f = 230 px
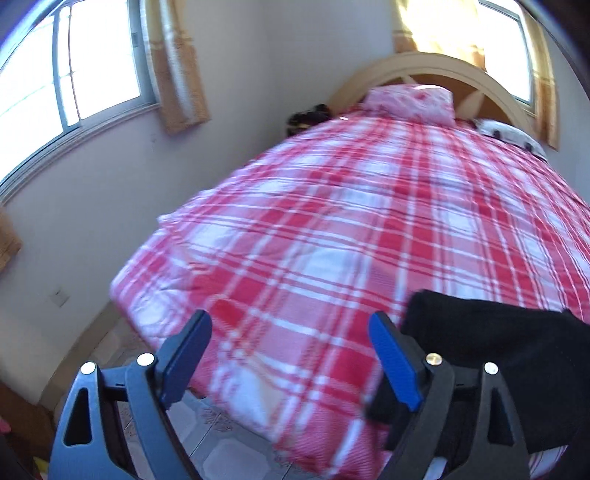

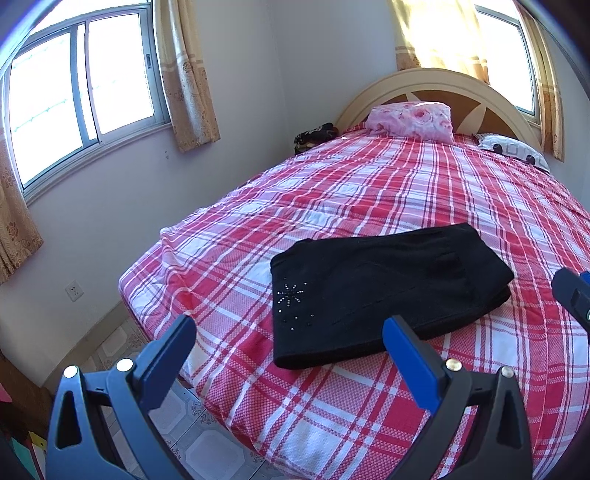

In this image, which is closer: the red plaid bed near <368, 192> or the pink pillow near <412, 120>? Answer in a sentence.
The red plaid bed sits closer.
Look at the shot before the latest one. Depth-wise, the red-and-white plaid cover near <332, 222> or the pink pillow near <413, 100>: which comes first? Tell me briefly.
Looks like the red-and-white plaid cover.
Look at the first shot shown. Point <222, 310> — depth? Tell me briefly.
Somewhere near 206 millimetres.
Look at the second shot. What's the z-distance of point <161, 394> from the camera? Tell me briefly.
Roughly 66 millimetres.
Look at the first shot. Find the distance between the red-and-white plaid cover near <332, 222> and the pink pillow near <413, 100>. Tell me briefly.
Approximately 1215 millimetres.
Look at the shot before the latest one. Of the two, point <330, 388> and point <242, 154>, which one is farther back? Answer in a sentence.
Point <242, 154> is farther.
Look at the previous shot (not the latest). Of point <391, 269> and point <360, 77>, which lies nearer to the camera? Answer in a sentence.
Point <391, 269> is nearer the lens.
